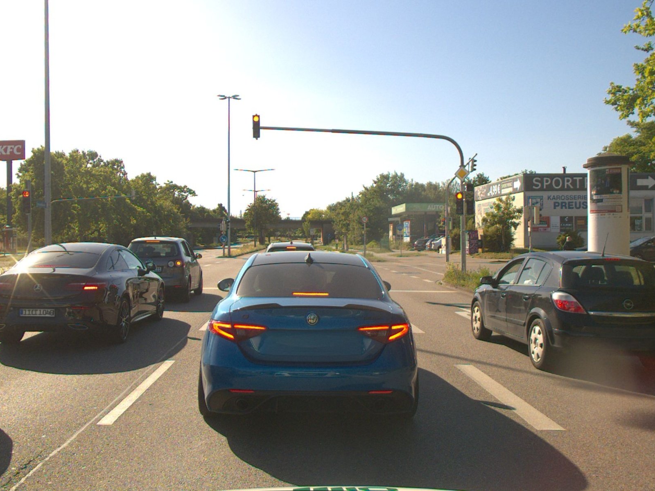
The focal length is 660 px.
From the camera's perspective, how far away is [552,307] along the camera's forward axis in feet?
26.9

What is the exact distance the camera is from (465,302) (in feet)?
57.9

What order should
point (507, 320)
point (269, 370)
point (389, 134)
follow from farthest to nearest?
1. point (389, 134)
2. point (507, 320)
3. point (269, 370)

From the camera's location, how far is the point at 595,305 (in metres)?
7.78

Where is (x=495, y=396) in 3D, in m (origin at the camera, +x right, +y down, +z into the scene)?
(1.69, 1.45, 6.71)

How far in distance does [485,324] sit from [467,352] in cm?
134

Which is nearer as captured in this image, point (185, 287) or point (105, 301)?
point (105, 301)

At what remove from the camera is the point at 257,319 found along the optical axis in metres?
5.02

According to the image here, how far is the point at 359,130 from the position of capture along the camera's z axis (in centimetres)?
2523

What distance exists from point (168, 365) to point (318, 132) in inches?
705

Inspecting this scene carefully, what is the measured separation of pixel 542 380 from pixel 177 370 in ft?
14.0

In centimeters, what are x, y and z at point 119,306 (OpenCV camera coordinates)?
(-295, 83, 930)

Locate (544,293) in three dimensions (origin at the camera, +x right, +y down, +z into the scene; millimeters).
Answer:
(2782, 582, 8575)

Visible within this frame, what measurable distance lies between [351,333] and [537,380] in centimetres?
356

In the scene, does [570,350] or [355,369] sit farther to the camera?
[570,350]

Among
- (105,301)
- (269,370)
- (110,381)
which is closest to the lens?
(269,370)

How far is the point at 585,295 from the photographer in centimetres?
783

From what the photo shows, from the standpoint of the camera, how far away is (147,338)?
10.3m

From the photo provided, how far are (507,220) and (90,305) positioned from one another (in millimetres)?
48834

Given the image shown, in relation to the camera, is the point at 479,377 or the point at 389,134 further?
the point at 389,134

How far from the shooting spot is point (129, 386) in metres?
6.95

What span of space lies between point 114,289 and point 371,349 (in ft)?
17.7

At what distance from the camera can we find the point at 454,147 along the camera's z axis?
993 inches
